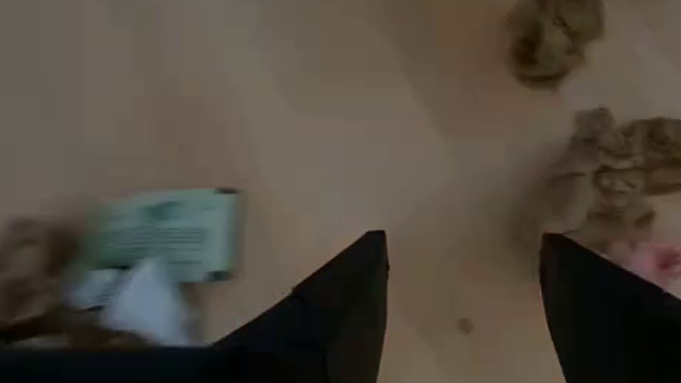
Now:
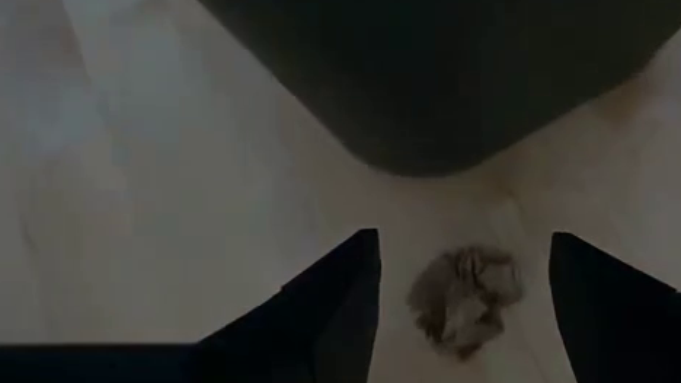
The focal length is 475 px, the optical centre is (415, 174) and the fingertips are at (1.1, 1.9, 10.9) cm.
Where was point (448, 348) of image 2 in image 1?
[527, 81]
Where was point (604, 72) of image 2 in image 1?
out of view
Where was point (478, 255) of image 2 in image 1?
out of view
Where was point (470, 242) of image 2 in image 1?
out of view
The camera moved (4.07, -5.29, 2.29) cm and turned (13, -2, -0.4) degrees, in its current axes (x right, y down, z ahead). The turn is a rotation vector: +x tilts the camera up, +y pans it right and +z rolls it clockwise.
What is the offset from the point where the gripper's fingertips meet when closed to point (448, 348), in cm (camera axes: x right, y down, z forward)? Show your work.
Same point in image 1: (527, 81)
Lens distortion: small
With the camera's turn undone = (527, 81) rotated by (-13, 2, 0.4) degrees = (543, 190)
Disparity in y = 190 - 348 = -158 px
Pixels from centre = 190 - 174 = 16 px
Depth = (focal length * move down - pixels from centre * move ahead) / disparity = (475 * (-5.29) - 16 * 2.29) / (-158) = (-2512.75 - 36.64) / (-158) = -2549.39 / (-158) = 16.1 cm
Right of the camera = (x - centre x) * depth / focal length = (448 - 415) * 16.1 / 475 = 1.1 cm
Down from the camera = (y - centre y) * depth / focal length = (348 - 174) * 16.1 / 475 = 5.9 cm
From the fingertips = (right, down, depth) - fingertips = (1.1, 5.9, 16.1) - (1.1, 1.9, 10.9) = (0.0, 4.0, 5.2) cm
Between the fingers? no
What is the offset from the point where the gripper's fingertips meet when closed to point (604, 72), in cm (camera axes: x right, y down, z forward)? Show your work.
Same point in image 1: out of view, so can't triangulate
Depth by eye: about 14.9 cm
Right of the camera = (x - centre x) * depth / focal length = (604 - 415) * 14.9 / 475 = 5.9 cm
Down from the camera = (y - centre y) * depth / focal length = (72 - 174) * 14.9 / 475 = -3.2 cm
From the fingertips = (right, down, depth) - fingertips = (5.9, -3.2, 14.9) - (1.1, 1.9, 10.9) = (4.8, -5.1, 4.0) cm
Between the fingers? no
